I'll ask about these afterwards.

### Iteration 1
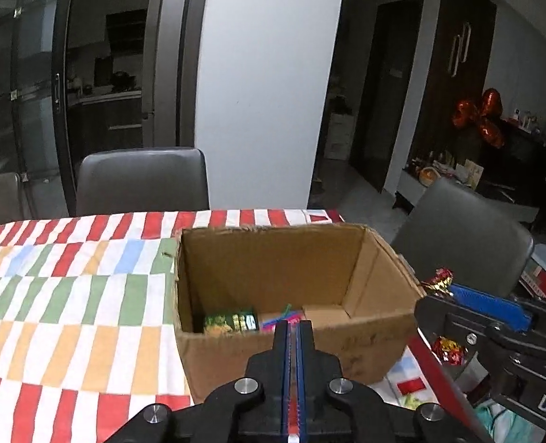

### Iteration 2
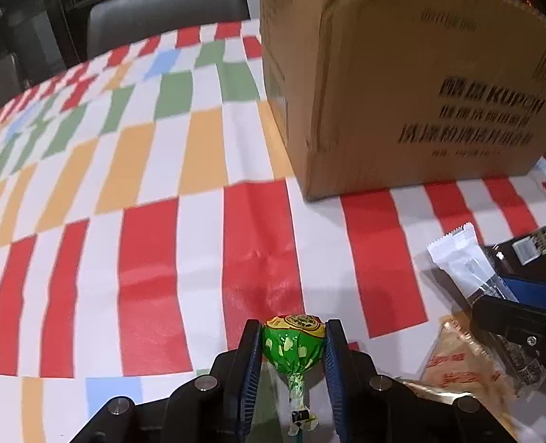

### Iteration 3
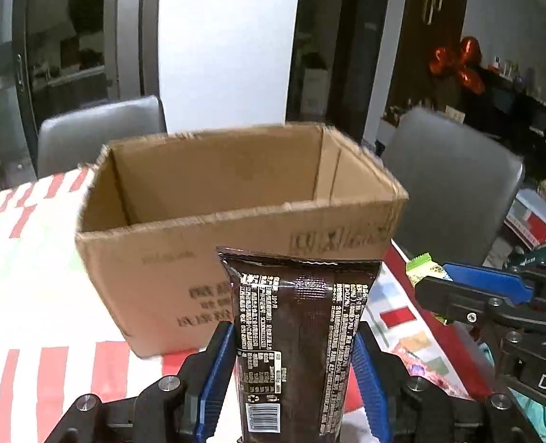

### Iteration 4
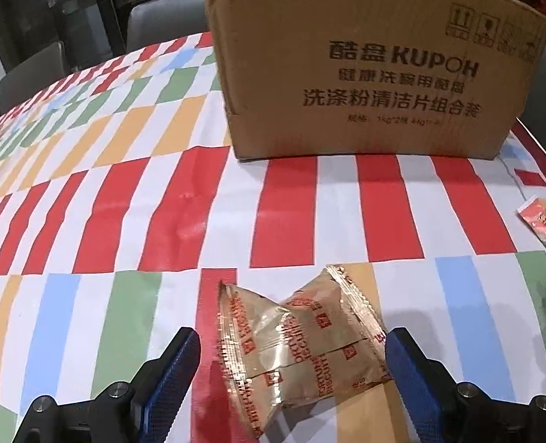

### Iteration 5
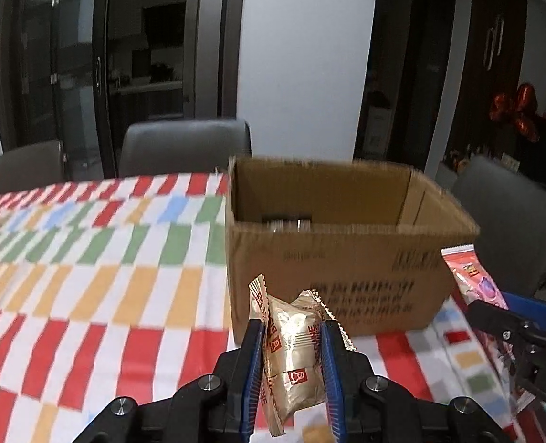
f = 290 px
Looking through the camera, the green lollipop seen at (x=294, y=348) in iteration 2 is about 10.2 cm away.
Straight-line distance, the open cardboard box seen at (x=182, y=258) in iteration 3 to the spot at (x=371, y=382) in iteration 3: 13.5 cm.
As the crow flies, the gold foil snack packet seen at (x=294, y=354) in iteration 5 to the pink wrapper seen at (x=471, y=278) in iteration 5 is 13.7 cm.
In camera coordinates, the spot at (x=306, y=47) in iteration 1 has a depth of 116.1 cm.
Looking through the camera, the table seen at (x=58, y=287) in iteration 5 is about 33.8 cm away.
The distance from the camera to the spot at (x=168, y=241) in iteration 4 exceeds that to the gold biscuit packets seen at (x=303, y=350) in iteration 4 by 7.7 cm.
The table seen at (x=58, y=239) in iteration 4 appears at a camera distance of 19.8 cm.
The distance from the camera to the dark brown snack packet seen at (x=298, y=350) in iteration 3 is 10.7 cm.
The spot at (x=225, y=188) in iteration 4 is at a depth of 20.9 cm.
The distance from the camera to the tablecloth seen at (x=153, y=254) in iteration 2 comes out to 17.2 cm.
